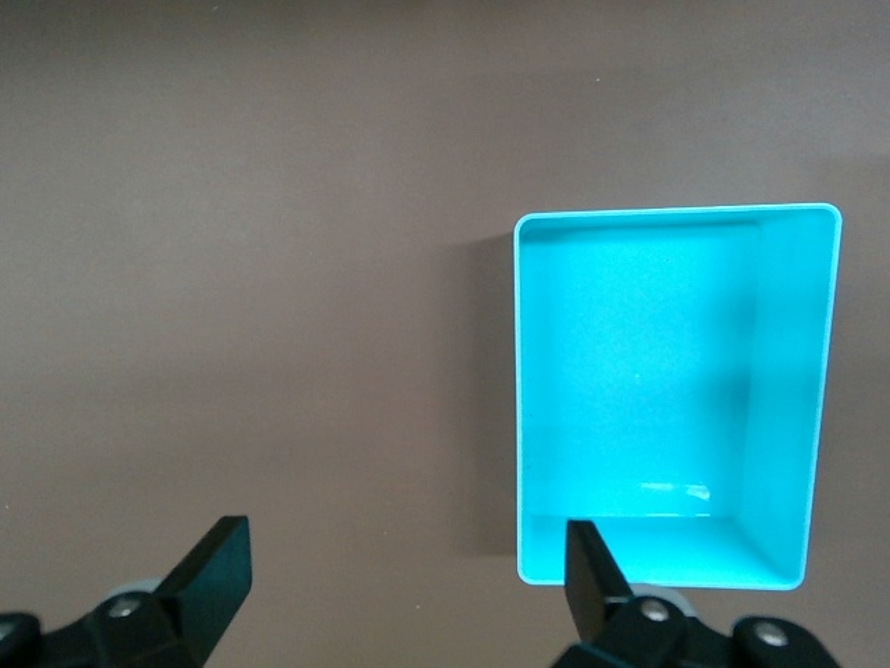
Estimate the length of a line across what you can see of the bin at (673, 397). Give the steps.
Physical size ≈ 25.7 cm
Edges: (516, 398), (823, 398)
Size in the image = 823 - 516 = 307 px
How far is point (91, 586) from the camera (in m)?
0.629
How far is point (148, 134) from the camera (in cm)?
52.9
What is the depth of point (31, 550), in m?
0.627
